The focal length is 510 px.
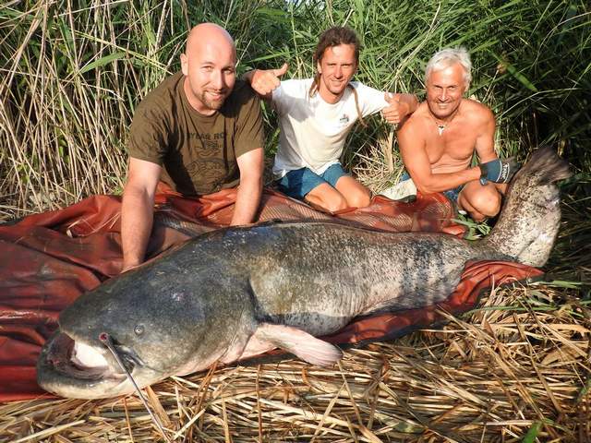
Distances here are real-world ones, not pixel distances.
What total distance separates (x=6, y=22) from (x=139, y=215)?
1.75 metres

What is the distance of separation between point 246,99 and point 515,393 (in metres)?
2.37

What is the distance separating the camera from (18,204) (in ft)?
12.4

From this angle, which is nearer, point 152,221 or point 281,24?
point 152,221

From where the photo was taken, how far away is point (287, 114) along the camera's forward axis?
4023mm

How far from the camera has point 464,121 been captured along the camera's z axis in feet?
12.6

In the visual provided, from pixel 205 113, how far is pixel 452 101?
1.76 m

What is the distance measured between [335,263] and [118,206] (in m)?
1.63

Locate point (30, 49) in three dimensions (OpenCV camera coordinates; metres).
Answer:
(-1.87, -1.21, 3.61)

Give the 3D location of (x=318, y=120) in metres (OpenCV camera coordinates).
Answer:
(0.18, -0.79, 3.98)

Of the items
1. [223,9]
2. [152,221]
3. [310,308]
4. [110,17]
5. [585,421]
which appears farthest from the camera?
[223,9]

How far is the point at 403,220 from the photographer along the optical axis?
3.65 m

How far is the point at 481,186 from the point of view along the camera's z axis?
366 centimetres

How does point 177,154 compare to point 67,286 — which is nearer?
point 67,286

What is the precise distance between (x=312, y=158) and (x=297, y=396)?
2.51 meters

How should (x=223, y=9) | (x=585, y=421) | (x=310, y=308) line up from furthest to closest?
(x=223, y=9)
(x=310, y=308)
(x=585, y=421)

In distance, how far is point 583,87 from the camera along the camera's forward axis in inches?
138

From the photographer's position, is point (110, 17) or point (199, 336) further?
point (110, 17)

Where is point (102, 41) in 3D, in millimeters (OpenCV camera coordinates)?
(-1374, -1282, 3660)

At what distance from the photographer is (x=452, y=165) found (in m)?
4.04

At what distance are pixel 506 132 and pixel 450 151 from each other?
0.71 m

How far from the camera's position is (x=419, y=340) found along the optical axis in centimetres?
254

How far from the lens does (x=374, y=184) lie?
492cm
